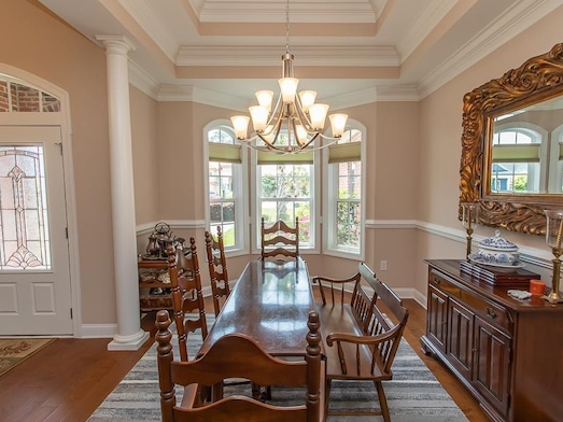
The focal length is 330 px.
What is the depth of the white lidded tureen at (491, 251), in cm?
215.8
